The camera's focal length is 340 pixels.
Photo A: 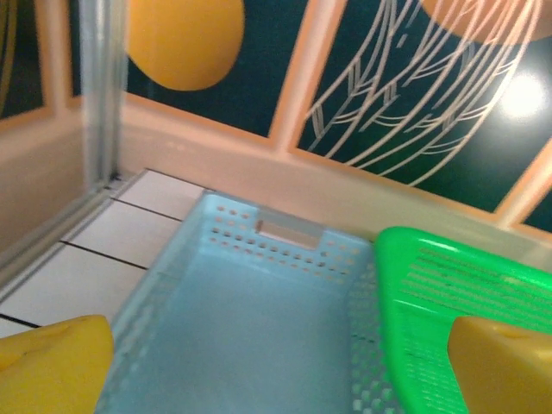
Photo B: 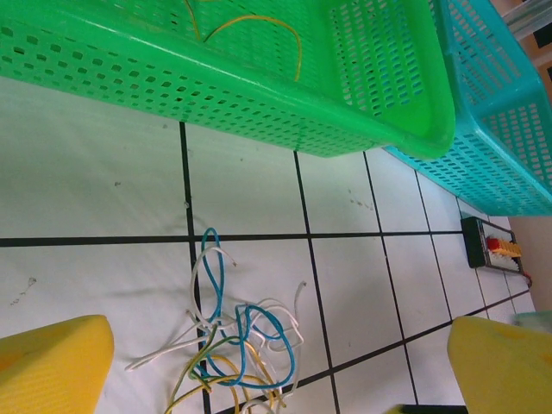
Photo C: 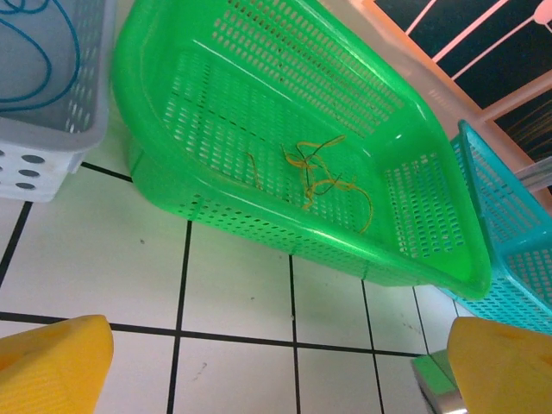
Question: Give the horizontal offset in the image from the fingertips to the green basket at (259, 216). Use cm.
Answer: left 1.0

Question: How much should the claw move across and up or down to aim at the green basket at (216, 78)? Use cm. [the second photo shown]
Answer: left 2.3, then up 6.0

